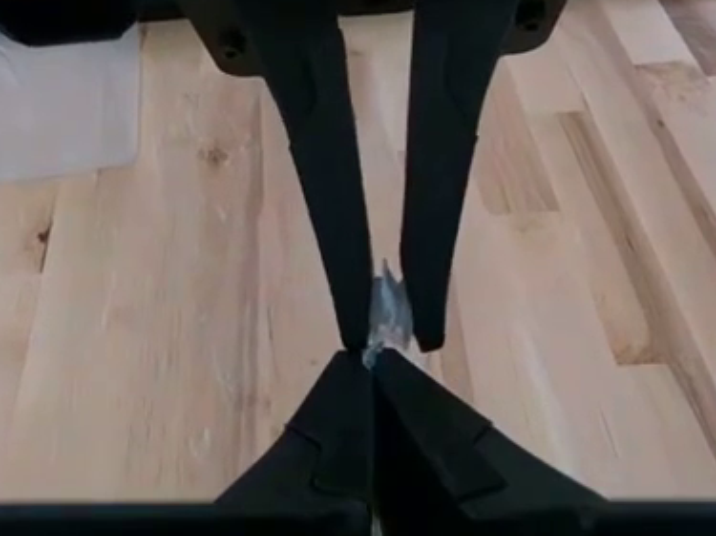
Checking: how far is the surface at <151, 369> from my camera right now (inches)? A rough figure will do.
12 in.
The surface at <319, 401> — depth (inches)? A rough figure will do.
I'd estimate 3 in.
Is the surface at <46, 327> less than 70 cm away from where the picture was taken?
Yes
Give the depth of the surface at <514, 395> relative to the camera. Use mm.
I'd say 313 mm.
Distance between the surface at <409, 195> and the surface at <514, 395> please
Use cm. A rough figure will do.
Roughly 23 cm in a straight line.
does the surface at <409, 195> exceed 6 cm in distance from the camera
Yes
